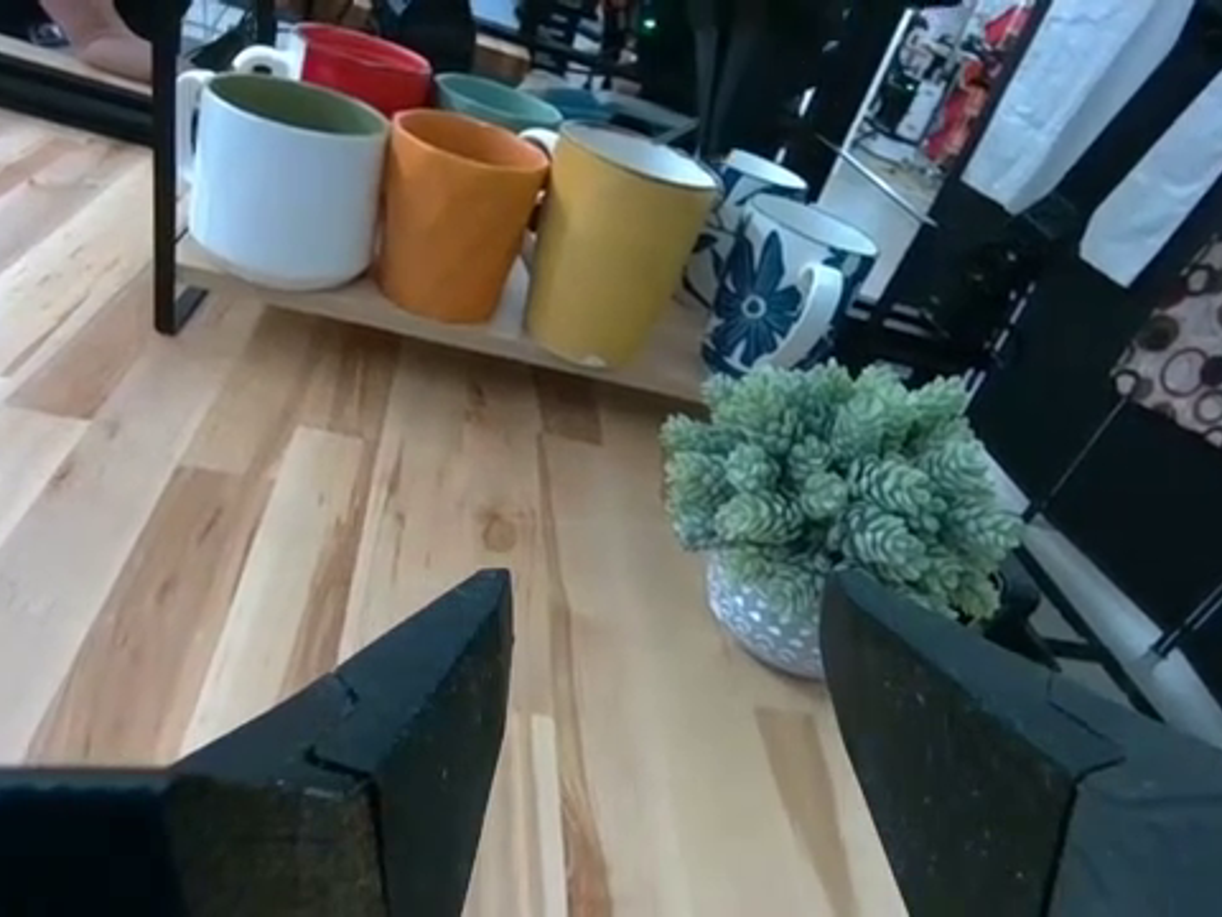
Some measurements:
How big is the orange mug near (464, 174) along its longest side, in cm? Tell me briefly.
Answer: close to 12.2 cm
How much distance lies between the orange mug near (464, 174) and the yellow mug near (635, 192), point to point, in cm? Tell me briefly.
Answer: Around 9.0 cm, point to point.
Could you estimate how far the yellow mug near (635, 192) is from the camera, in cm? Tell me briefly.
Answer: Estimated at 44.1 cm.
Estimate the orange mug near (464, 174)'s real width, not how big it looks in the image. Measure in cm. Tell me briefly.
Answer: Just about 7.9 cm.
